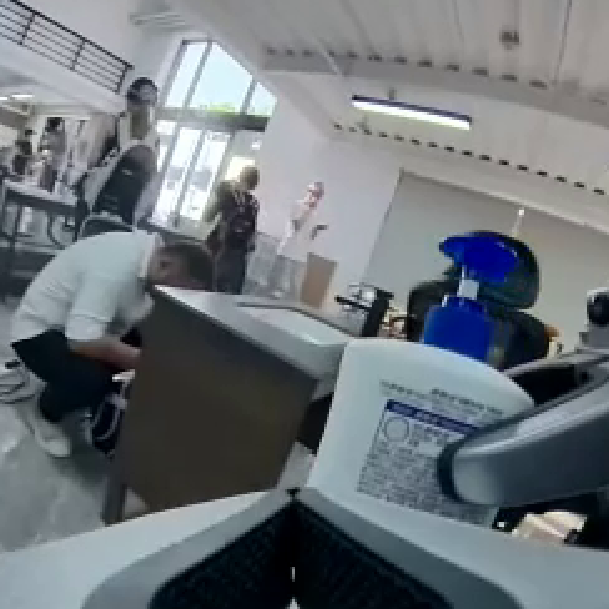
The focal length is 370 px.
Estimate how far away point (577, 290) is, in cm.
401.8
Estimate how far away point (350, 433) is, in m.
0.149
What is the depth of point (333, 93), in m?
4.157
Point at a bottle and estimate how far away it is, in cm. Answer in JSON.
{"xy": [408, 398], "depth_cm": 14.3}
